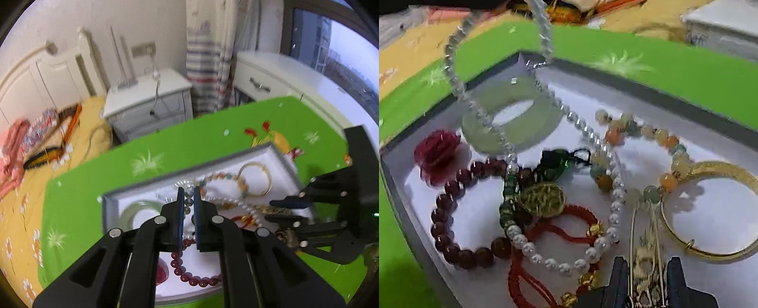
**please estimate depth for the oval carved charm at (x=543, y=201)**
The z-distance from the camera to the oval carved charm at (x=543, y=201) is 7 inches.

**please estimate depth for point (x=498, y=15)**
The z-distance from the camera to point (x=498, y=15) is 46 inches.

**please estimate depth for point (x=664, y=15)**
The z-distance from the camera to point (x=664, y=15) is 32 inches.

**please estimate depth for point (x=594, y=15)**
The z-distance from the camera to point (x=594, y=15) is 35 inches.

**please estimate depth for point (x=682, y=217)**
The z-distance from the camera to point (x=682, y=217) is 6 inches.

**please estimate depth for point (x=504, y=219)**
The z-distance from the camera to point (x=504, y=219) is 6 inches.

